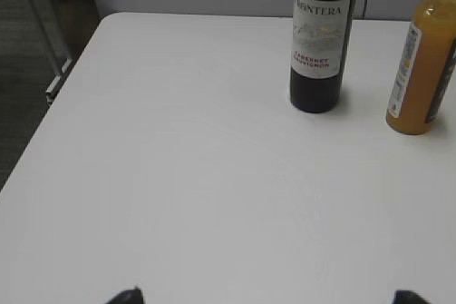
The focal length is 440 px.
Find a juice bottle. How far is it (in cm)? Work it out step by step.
Position in the image: (441, 23)
Endpoints: (402, 54), (452, 72)
Span in pixels = √((452 − 402)² + (72 − 54)²) = 53 px
True span ≈ 4.8 cm
Depth = focal length × true span ÷ span in pixels = 440 × 4.8 ÷ 53 = 39.8 cm
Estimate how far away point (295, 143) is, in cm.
46.9
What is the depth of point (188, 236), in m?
0.40
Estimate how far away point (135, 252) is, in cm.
38.8
